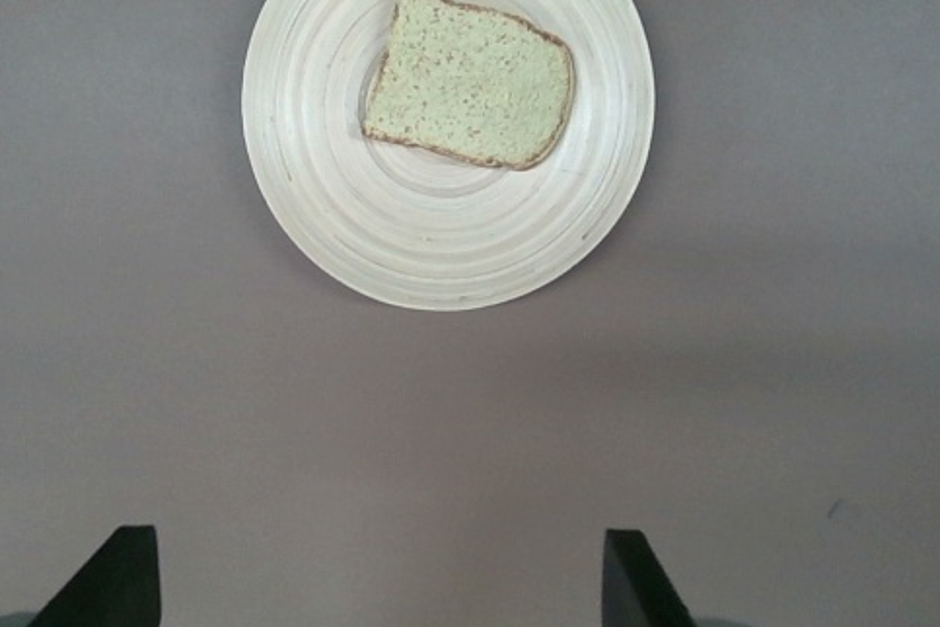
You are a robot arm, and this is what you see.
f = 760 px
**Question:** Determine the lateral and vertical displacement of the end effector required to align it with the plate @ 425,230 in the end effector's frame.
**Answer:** right 0.3 inches; up 2.7 inches

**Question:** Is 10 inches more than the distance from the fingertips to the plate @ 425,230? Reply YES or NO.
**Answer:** NO

